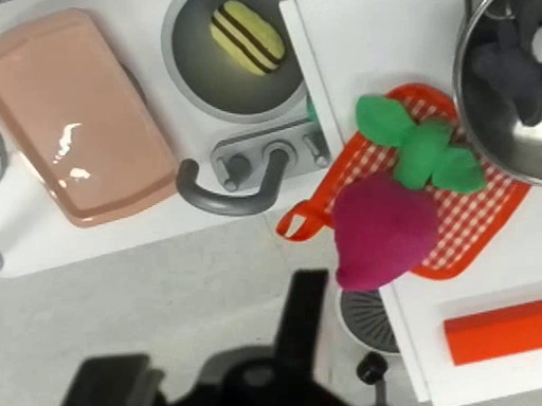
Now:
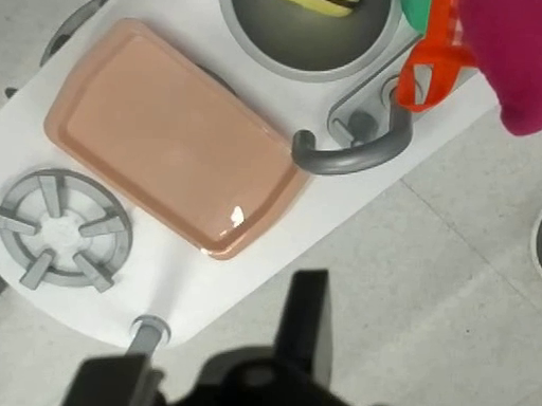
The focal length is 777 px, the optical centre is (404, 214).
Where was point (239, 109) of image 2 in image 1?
[144, 114]
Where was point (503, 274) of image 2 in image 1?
hidden
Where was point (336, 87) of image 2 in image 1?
[230, 127]
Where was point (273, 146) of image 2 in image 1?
[160, 156]
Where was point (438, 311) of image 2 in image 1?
[241, 314]
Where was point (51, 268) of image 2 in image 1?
out of view
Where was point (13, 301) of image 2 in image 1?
out of view
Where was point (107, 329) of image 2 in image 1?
out of view
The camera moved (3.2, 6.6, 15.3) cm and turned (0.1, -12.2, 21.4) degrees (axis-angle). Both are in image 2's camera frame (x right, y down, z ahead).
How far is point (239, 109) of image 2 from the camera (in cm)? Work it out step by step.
Match in image 1: (144, 114)
Lens distortion: small
With the camera's turn undone = (144, 114) rotated by (-0.1, 12.2, -21.4) degrees = (298, 187)
Parallax in y = 187 - 109 = 78 px
Pixels from centre = 187 - 214 = -27 px
Depth = (focal length * move down - pixels from centre * move ahead) / parallax = (777 * 6.6 - (-27) * 15.3) / 78 = (5128.2 - (-413.1)) / 78 = 5541.3 / 78 = 71.0 cm
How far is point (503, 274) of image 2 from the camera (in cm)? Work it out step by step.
Match in image 1: hidden, so can't triangulate
Depth by eye ~ 132.2 cm
